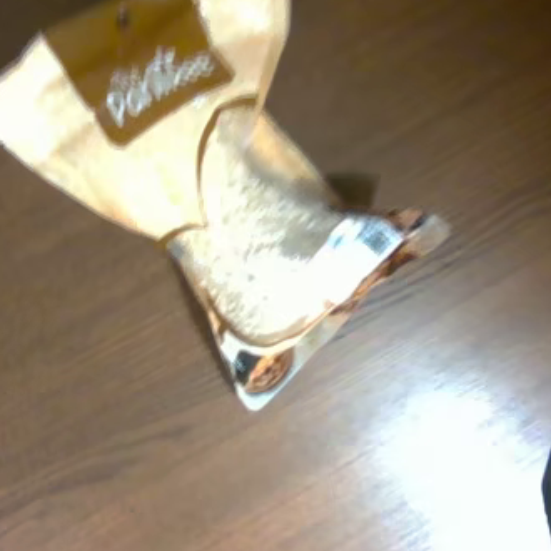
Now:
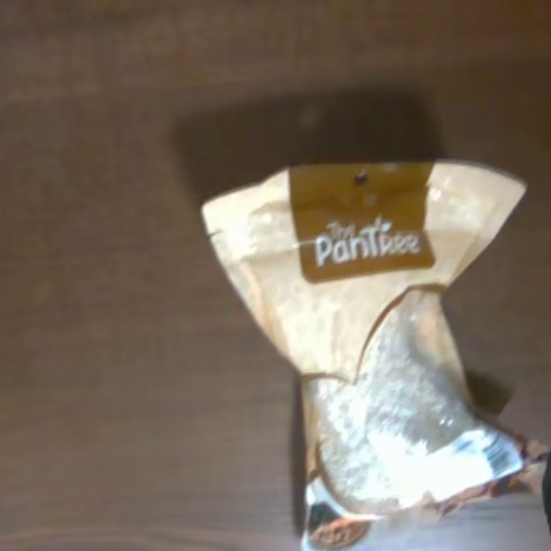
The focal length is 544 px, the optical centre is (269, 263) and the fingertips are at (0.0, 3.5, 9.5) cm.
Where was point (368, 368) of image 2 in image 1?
[223, 208]
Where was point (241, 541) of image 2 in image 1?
[183, 421]
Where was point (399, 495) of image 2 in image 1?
[304, 313]
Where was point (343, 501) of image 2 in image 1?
[255, 341]
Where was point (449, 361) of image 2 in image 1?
[304, 173]
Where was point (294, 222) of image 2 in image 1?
[79, 92]
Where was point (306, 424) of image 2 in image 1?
[194, 290]
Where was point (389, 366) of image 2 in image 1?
[245, 198]
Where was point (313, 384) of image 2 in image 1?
[174, 246]
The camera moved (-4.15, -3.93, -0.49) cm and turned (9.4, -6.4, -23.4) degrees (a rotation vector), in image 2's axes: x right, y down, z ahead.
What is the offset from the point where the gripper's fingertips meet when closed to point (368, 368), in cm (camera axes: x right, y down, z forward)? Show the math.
In image 1: (223, 208)
Lens distortion: small
Without the rotation = (223, 208) rotated by (-9.4, 6.4, 23.4) degrees = (290, 294)
Disparity in x = 290 - 368 = -78 px
Pixels from centre = 290 - 269 = 21 px
Depth = (focal length · move right - pixels from centre · move ahead) / disparity = (544 · (-4.15) - 21 · (-0.49)) / (-78) = (-2257.6 - (-10.29)) / (-78) = -2247.31 / (-78) = 28.8 cm
Right of the camera = (x - centre x) · depth / focal length = (368 - 269) · 28.8 / 544 = 5.2 cm
Down from the camera = (y - centre y) · depth / focal length = (368 - 263) · 28.8 / 544 = 5.6 cm
From the fingertips = (right, down, depth) - fingertips = (5.2, 5.6, 28.8) - (0.0, 3.5, 9.5) = (5.2, 2.1, 19.3) cm
Between the fingers? no
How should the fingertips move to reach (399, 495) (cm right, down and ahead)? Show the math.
In image 1: (304, 313)
Lens distortion: small
Without the rotation = (304, 313) rotated by (-9.4, 6.4, 23.4) degrees = (324, 427)
Disparity in x = 324 - 399 = -75 px
Pixels from centre = 324 - 269 = 55 px
Depth = (focal length · move right - pixels from centre · move ahead) / disparity = (544 · (-4.15) - 55 · (-0.49)) / (-75) = (-2257.6 - (-26.95)) / (-75) = -2230.65 / (-75) = 29.7 cm
Right of the camera = (x - centre x) · depth / focal length = (399 - 269) · 29.7 / 544 = 7.1 cm
Down from the camera = (y - centre y) · depth / focal length = (495 - 263) · 29.7 / 544 = 12.7 cm
From the fingertips = (right, down, depth) - fingertips = (7.1, 12.7, 29.7) - (0.0, 3.5, 9.5) = (7.1, 9.2, 20.2) cm
Between the fingers? no
